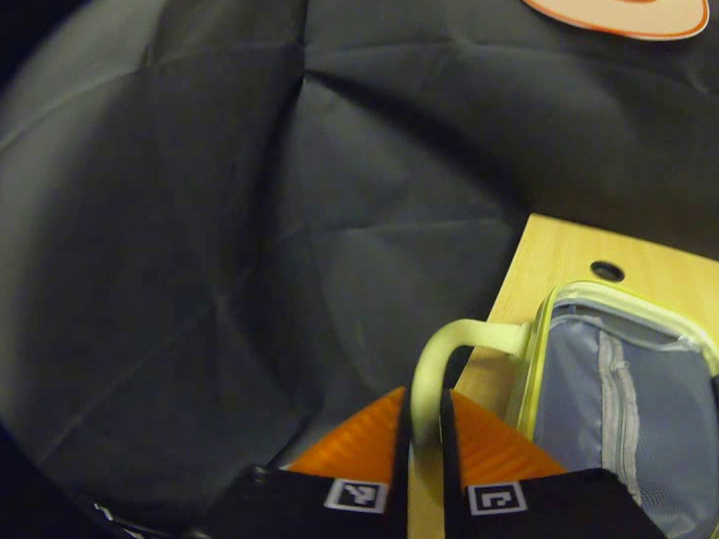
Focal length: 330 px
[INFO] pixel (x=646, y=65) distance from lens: 200 millimeters
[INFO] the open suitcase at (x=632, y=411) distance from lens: 156 millimeters
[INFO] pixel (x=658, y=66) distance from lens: 188 millimeters
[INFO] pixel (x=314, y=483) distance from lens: 69 millimeters
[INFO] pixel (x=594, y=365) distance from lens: 199 millimeters
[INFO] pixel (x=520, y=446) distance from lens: 84 millimeters
